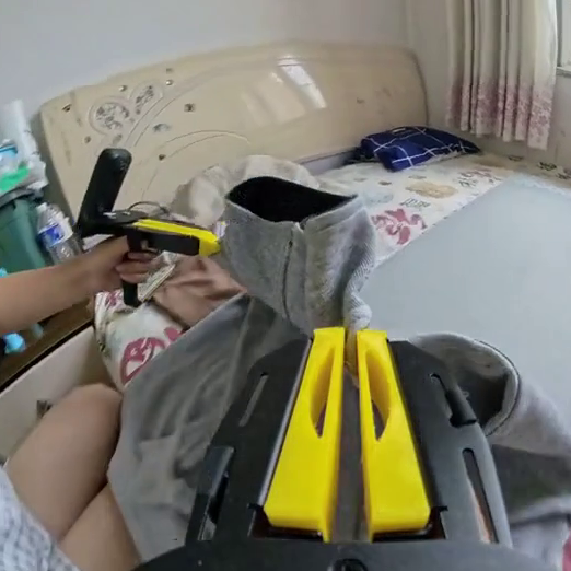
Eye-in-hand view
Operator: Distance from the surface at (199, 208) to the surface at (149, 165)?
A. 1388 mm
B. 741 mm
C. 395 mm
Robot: C. 395 mm
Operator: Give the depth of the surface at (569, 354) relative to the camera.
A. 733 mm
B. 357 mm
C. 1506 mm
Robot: B. 357 mm
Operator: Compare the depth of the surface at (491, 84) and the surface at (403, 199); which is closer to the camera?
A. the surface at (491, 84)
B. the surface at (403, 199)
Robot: B. the surface at (403, 199)
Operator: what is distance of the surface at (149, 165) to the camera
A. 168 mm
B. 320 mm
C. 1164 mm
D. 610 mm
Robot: C. 1164 mm
